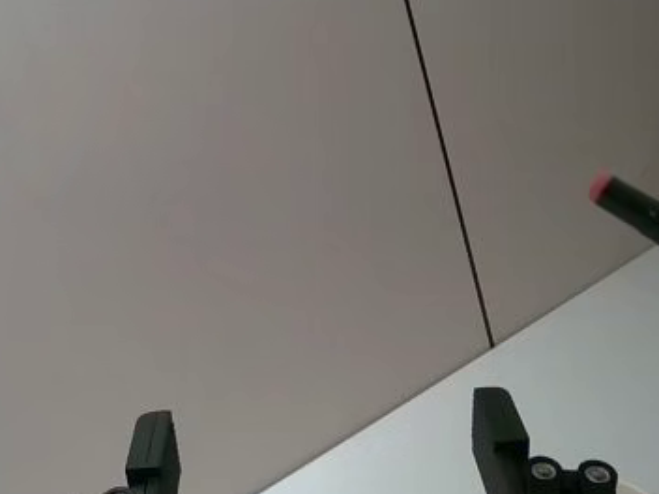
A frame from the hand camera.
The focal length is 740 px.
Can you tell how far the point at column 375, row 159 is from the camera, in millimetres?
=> roughly 566 millimetres
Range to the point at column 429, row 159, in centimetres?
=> roughly 59.1 centimetres
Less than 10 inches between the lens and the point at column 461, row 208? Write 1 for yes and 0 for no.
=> 0
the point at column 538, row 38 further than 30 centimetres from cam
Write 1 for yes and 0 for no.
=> 1
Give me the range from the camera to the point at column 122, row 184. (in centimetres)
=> roughly 47.6 centimetres
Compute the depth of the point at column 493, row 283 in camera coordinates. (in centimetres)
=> roughly 64.8 centimetres
